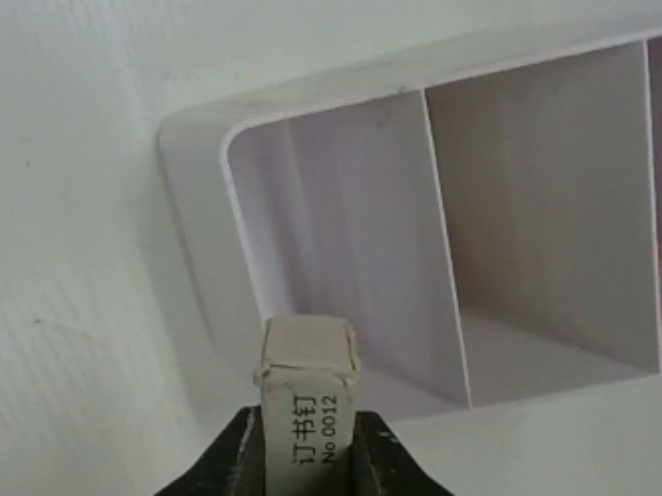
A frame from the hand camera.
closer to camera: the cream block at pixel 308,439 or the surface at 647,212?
The cream block at pixel 308,439, by the look of it.

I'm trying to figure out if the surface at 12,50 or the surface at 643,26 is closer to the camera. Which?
Pretty sure it's the surface at 643,26.

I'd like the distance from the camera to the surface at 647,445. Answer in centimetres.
Depth: 39.8 centimeters.

